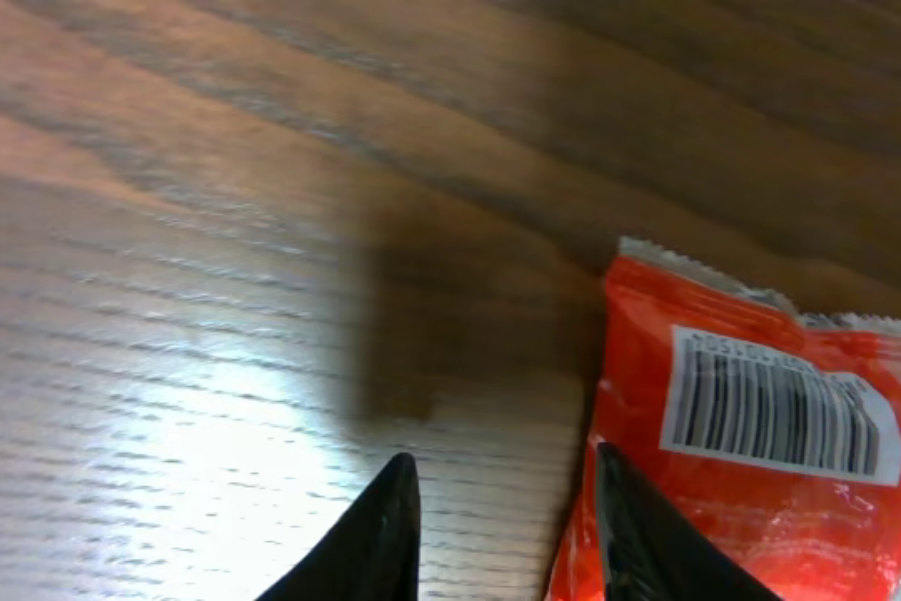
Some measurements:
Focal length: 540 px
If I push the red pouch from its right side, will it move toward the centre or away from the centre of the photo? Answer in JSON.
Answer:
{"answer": "toward the centre"}
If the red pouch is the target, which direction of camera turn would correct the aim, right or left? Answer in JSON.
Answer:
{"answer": "right"}
